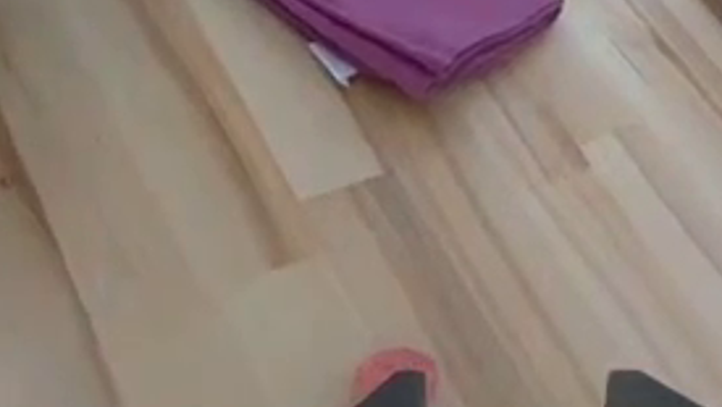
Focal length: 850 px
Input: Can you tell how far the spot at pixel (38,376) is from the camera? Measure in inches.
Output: 11.9
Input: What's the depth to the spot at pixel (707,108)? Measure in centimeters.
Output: 43.4
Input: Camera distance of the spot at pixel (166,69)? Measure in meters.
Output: 0.387
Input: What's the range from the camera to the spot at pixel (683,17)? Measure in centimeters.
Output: 47.1
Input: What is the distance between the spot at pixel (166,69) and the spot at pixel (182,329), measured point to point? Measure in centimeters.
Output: 12.6
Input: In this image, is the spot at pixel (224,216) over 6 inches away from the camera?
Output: Yep.
